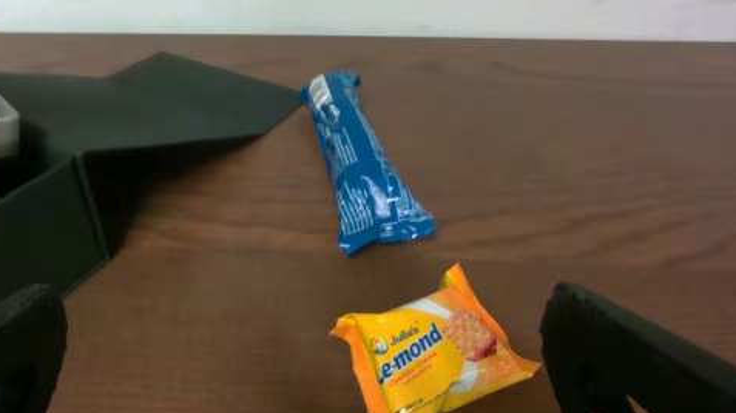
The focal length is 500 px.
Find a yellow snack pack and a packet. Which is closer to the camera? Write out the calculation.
Yellow snack pack: pixel (435, 358), depth ≈ 23.1 cm
Packet: pixel (381, 211), depth ≈ 30.0 cm
Compare the depths: 23.1 < 30.0
Closer to the camera: yellow snack pack
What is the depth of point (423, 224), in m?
0.300
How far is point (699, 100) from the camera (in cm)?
46.2
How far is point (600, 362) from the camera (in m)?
0.076
